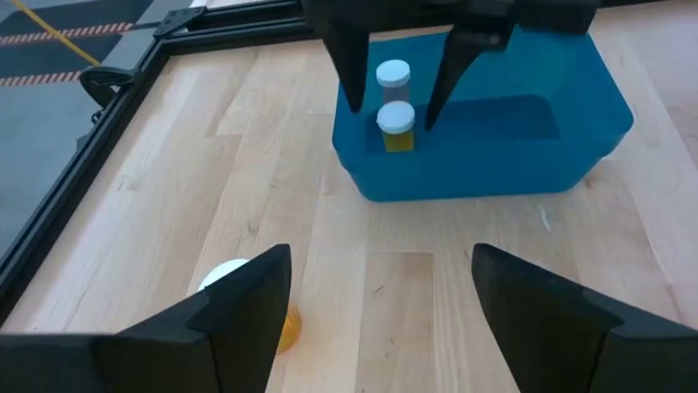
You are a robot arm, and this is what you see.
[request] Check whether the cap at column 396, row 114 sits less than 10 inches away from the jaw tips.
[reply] yes
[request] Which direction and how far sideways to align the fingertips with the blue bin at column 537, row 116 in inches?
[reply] 5.9 inches to the right, roughly.
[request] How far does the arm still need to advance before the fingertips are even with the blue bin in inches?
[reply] I'd say 8.4 inches.
